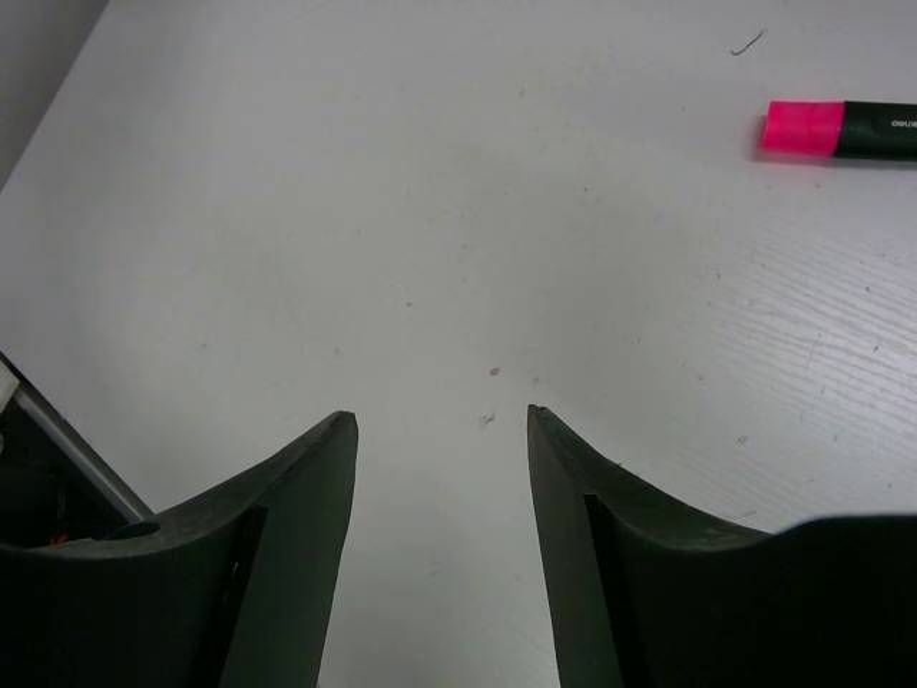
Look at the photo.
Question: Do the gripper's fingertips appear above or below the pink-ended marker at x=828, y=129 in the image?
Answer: Below.

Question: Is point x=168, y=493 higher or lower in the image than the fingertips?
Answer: Lower.

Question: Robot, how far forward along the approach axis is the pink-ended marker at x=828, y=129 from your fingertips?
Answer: About 16.6 centimetres.

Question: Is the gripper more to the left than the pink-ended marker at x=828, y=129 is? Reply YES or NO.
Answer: YES

